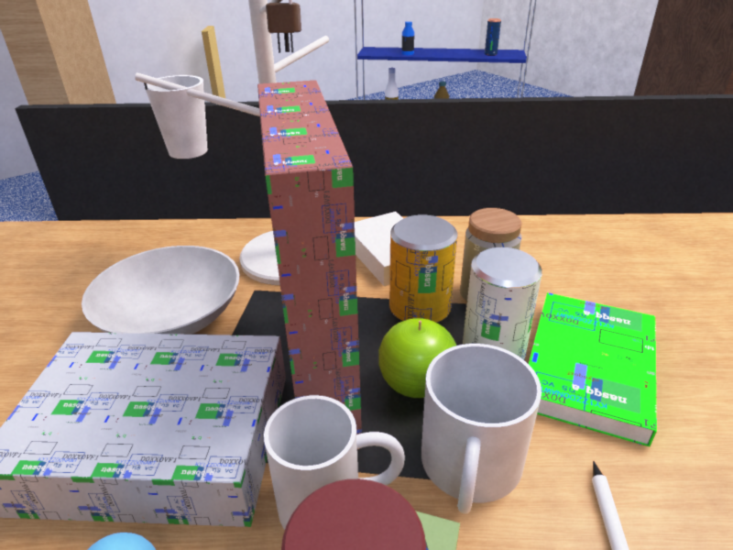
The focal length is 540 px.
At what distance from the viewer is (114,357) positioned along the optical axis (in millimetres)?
510

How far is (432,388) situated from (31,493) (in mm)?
327

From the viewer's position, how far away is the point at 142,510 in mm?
426

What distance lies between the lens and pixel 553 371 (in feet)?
1.763

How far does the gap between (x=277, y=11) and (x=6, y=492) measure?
46.7 centimetres

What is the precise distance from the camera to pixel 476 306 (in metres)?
0.525

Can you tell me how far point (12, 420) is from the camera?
451 millimetres

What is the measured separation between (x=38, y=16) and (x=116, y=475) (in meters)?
2.038

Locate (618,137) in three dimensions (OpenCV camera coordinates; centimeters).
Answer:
(44.0, -24.1, 95.0)

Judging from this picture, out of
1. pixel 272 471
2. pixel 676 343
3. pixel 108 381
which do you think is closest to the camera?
pixel 272 471

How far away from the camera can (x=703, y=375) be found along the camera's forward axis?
56.1 cm

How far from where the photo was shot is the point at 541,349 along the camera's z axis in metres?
0.564

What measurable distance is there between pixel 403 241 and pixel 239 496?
296 mm

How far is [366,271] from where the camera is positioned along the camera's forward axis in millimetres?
726

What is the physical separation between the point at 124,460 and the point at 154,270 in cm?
32.4

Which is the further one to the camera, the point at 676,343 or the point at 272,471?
the point at 676,343

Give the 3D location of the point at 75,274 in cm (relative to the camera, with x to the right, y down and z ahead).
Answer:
(-39.2, -0.1, 73.2)

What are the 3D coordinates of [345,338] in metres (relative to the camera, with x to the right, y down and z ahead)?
(-0.016, 0.049, 0.421)

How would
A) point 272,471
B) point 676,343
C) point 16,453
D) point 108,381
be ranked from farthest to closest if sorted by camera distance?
point 676,343, point 108,381, point 16,453, point 272,471

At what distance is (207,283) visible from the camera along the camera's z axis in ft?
2.255

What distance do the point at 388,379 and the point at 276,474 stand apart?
0.164 metres

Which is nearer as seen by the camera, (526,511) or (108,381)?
(526,511)

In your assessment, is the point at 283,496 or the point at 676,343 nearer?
the point at 283,496
